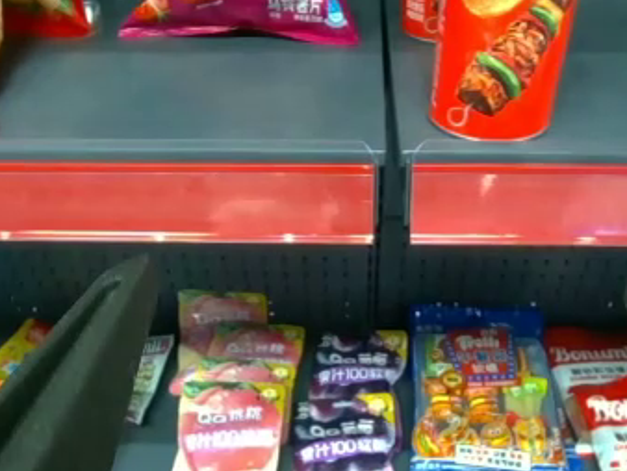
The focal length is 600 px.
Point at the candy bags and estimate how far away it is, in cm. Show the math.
Location: (351, 455)
Edges: (291, 431), (400, 434)
Apparent size = √((400 - 291)² + (434 - 431)²) = 109 px
Actual size ≈ 11.8 cm
Distance from the camera = focal length · actual size / apparent size = 600 · 11.8 / 109 = 65.0 cm
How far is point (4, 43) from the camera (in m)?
0.42
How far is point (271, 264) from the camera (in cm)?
72.3
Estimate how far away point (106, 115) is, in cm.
33.3
